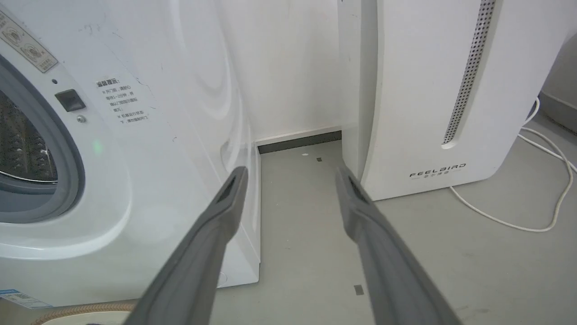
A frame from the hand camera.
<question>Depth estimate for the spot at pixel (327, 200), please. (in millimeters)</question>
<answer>671 mm</answer>
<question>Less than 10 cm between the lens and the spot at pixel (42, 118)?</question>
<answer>No</answer>
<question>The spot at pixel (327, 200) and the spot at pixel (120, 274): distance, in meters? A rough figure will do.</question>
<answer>0.52 m</answer>
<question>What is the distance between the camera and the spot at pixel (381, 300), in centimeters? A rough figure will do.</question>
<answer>6 cm</answer>
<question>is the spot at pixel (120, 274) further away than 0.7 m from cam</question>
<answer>No</answer>
